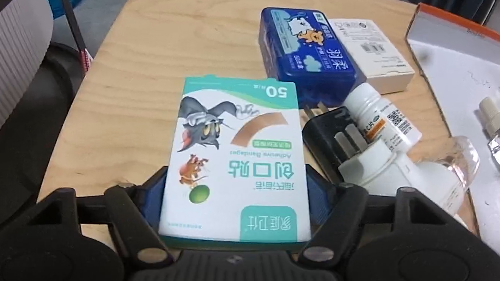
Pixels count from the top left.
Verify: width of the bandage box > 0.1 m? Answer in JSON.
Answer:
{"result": false}
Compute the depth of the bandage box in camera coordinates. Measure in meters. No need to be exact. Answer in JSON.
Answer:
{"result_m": 0.14}
